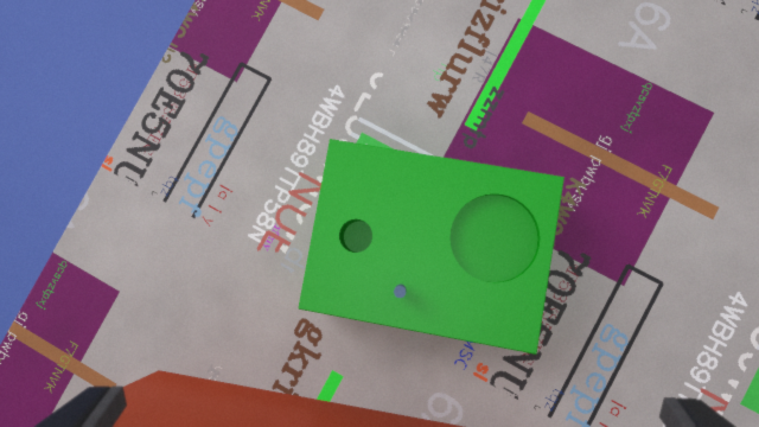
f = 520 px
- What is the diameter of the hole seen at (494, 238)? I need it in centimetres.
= 3.8
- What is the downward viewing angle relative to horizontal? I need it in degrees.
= 84
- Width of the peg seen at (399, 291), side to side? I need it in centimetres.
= 0.5
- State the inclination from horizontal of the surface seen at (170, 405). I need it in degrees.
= 90
